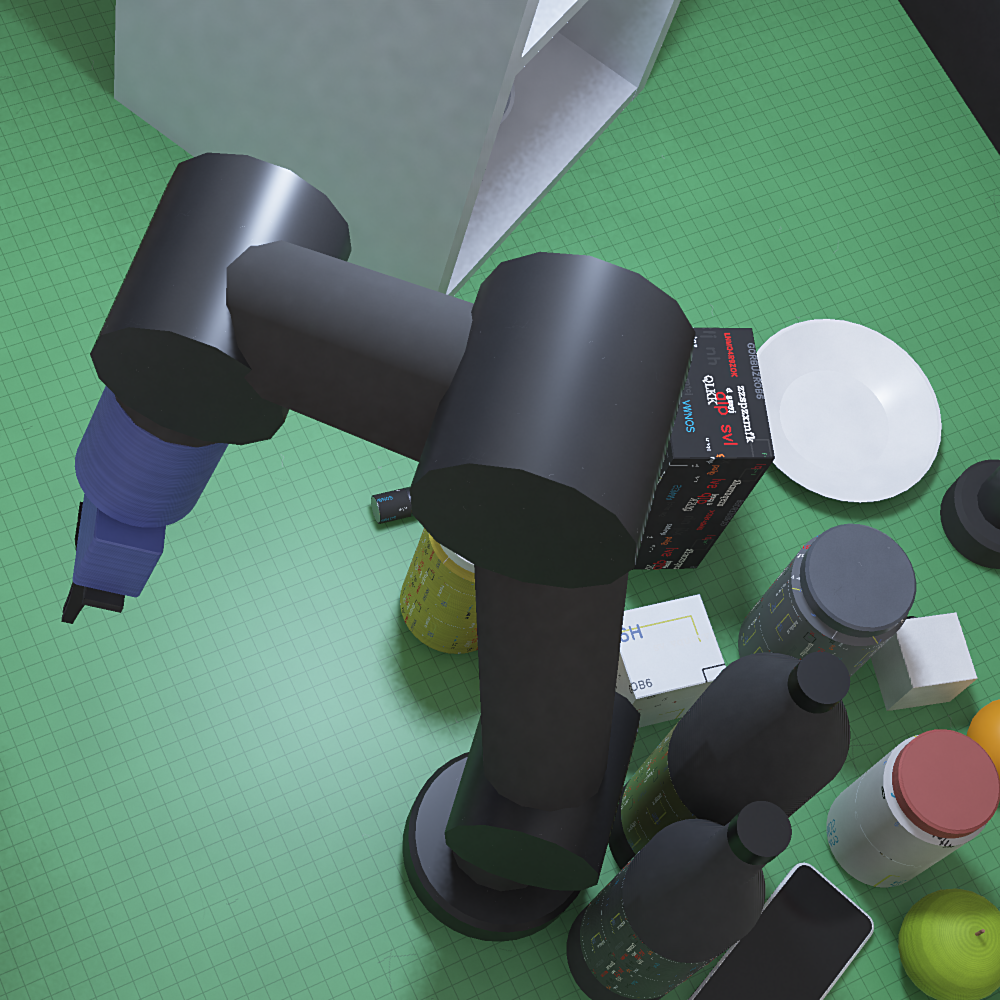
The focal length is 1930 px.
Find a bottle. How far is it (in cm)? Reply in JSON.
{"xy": [676, 905], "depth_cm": 107.8}
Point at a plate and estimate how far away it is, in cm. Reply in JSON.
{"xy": [847, 410], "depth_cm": 148.4}
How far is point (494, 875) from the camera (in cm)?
121.4
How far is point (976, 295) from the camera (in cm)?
156.0
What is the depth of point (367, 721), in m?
1.308
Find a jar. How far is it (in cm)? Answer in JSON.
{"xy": [834, 598], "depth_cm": 125.2}
